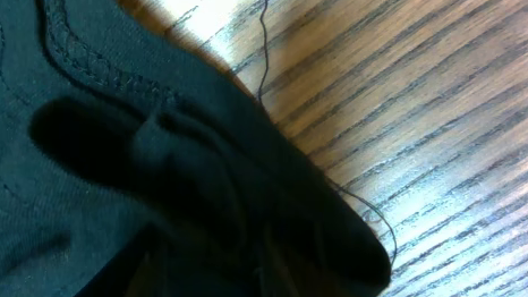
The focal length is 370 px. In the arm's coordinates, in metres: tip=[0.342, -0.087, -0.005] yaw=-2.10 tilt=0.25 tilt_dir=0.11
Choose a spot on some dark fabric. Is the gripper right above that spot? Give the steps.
Dark fabric: at (5, 57)
Going straight down, the gripper lands at: (211, 241)
Offset right in the picture ~ -0.056 m
Offset up in the picture ~ 0.046 m
Picture right, in the arm's axes = (cos(yaw), sin(yaw)) = (cos(-2.10), sin(-2.10)) = (-0.505, -0.863)
Picture up, in the arm's axes = (-sin(yaw), cos(yaw)) = (0.863, -0.505)
Move = offset right * picture right + offset up * picture up = -0.056 * (-0.505, -0.863) + 0.046 * (0.863, -0.505) = (0.068, 0.025) m
Target = tip + move = (0.342, -0.087) + (0.068, 0.025) = (0.410, -0.062) m
Distance to move = sqrt(0.068**2 + 0.025**2) = 0.072 m
Lined up (within 0.02 m)? 0.072 >= 0.02, so no
